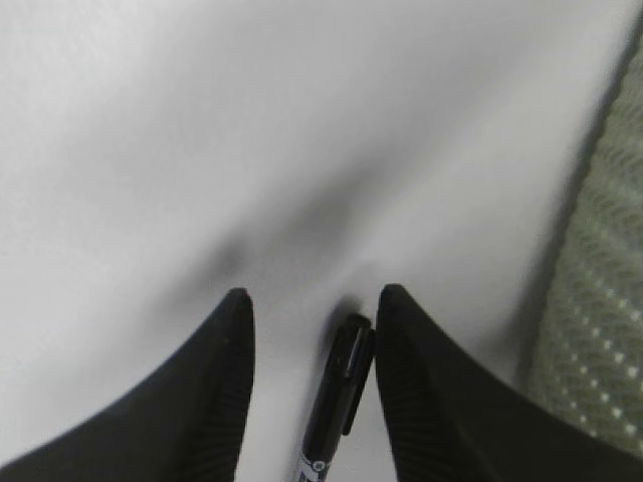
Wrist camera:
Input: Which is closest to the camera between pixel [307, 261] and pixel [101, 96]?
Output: Pixel [101, 96].
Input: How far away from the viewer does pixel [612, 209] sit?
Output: 5.0 in.
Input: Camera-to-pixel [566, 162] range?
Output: 5.3 in.
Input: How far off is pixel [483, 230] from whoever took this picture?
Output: 5.5 in.
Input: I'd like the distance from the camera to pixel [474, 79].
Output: 4.8 in.
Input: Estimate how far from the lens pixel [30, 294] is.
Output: 5.0 in.
